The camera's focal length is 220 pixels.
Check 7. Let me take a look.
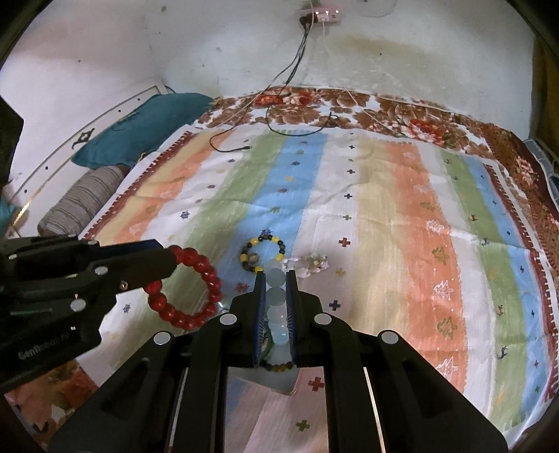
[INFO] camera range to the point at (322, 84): 31 inches
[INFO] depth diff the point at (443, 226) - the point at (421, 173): -5 inches
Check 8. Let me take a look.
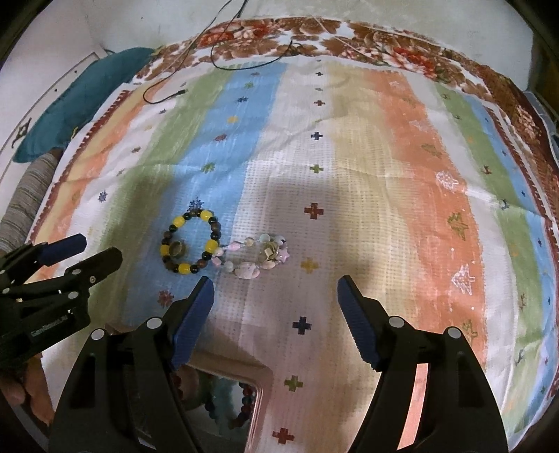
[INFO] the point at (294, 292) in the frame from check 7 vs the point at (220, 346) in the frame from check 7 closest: the point at (220, 346) in the frame from check 7
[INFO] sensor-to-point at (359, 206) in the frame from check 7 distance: 16 inches
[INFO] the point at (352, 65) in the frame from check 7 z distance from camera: 26 inches
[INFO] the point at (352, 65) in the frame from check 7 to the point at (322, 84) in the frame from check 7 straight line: 7 inches
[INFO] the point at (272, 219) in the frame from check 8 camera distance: 9 inches
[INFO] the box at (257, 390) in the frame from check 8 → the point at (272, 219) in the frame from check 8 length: 6 inches
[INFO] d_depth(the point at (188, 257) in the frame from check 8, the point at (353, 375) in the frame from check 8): 3 inches
